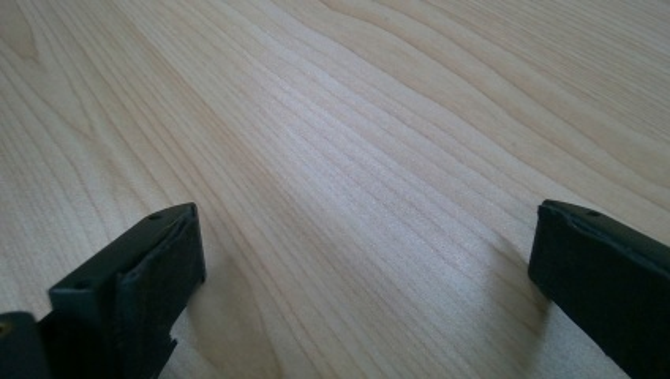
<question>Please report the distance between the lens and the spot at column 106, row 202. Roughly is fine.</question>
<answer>about 0.11 m</answer>
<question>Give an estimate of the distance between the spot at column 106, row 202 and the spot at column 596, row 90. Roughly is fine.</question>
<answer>about 0.18 m</answer>
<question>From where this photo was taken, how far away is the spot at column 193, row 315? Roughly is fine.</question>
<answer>about 0.09 m</answer>
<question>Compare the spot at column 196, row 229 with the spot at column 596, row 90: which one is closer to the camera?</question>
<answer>the spot at column 196, row 229</answer>
